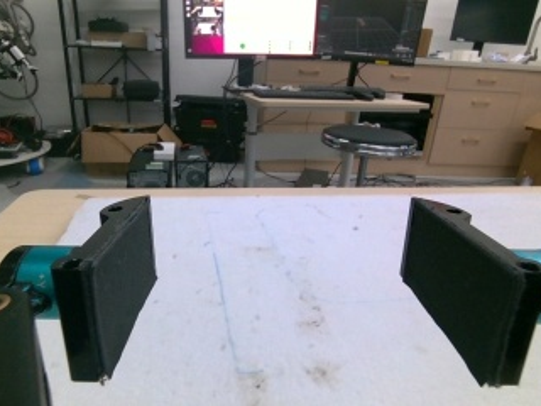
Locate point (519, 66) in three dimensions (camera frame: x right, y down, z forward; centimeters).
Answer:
(181.0, -99.2, 279.6)

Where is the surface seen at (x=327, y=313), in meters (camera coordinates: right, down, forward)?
(0.037, 0.073, 0.245)

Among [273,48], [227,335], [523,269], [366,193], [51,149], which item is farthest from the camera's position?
[51,149]

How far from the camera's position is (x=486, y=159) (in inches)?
118.76

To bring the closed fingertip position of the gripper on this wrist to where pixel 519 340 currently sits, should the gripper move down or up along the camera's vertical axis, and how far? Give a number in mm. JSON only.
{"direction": "down", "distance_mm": 19}

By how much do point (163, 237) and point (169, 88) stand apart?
280.2cm

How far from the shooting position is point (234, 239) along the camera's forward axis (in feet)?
1.094

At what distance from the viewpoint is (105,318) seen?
72 mm

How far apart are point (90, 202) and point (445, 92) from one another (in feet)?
9.535

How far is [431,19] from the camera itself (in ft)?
9.758

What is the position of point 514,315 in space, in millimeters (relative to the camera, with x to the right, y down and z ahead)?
(46, 21, 72)

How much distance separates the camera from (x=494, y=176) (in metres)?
3.072

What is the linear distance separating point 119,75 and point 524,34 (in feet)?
10.694

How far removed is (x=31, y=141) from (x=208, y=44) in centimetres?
170.0

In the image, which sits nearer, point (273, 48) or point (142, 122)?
point (273, 48)

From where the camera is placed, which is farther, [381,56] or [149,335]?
[381,56]

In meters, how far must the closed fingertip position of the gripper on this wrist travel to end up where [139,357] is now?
0.134

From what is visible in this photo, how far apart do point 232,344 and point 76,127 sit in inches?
121.77

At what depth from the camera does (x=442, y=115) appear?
282.5cm

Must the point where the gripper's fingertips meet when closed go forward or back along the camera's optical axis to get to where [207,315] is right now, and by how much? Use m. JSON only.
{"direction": "forward", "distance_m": 0.119}

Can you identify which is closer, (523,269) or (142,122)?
(523,269)

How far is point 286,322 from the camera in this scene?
23.4 centimetres

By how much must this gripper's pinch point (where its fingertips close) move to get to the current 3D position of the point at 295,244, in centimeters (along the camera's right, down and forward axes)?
(2.0, 3.0, 21.9)

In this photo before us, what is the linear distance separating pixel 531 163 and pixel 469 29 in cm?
113.4

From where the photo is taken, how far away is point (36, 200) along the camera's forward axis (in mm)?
418

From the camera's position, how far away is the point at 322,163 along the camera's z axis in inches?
109.59

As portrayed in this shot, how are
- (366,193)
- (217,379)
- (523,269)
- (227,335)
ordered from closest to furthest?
(523,269) → (217,379) → (227,335) → (366,193)
